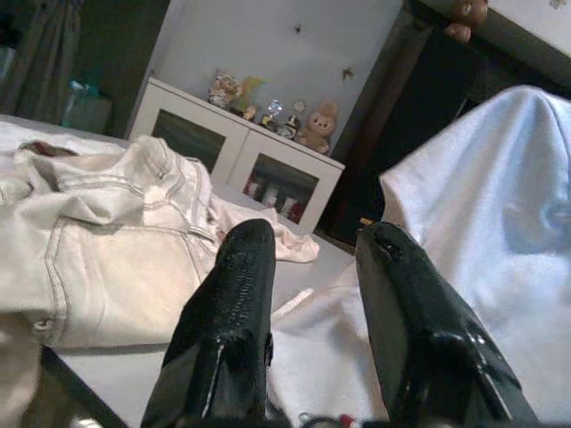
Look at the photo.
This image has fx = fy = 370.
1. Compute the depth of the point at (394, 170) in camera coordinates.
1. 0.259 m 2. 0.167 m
1. 0.259 m
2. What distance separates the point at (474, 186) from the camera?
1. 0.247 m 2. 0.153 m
1. 0.247 m
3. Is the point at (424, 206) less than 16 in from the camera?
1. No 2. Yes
2. Yes
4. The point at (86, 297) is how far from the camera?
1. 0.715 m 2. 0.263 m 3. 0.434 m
2. 0.263 m
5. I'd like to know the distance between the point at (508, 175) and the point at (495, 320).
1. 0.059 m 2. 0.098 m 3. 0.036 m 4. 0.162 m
2. 0.098 m
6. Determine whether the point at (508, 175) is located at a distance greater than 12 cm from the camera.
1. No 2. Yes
2. Yes
